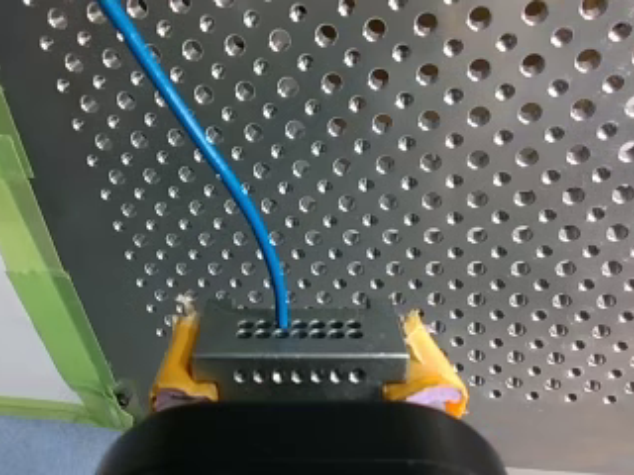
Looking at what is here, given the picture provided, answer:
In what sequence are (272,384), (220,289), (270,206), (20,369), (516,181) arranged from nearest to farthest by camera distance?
(272,384) < (516,181) < (270,206) < (220,289) < (20,369)

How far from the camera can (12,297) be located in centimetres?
38.2

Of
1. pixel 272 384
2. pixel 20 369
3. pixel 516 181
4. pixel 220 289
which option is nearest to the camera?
pixel 272 384

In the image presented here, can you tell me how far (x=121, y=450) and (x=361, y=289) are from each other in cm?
24.2

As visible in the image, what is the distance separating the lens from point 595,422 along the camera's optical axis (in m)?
0.347

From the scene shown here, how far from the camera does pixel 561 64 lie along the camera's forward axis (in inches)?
9.50

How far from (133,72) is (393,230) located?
146mm

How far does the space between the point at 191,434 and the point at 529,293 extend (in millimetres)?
253

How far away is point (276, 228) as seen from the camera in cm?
31.0

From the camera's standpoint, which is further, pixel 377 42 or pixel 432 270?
pixel 432 270

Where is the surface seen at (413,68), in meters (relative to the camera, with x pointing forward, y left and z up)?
(0.251, -0.040, 0.070)

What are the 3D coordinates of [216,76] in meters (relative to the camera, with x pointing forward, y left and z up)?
(0.269, 0.045, 0.073)

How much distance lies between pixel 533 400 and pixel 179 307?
214 mm

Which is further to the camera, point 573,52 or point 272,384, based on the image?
point 573,52

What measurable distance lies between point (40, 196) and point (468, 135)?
0.750 feet

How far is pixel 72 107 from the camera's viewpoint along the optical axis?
29.1cm

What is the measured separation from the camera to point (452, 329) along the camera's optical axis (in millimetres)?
327

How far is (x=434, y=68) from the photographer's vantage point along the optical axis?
25.4 cm

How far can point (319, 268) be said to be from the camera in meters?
0.323

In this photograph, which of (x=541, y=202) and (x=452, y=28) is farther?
(x=541, y=202)

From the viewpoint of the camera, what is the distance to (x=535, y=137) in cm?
25.9

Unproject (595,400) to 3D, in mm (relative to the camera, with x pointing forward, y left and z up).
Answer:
(338, -154, -91)

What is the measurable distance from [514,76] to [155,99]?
0.159 metres
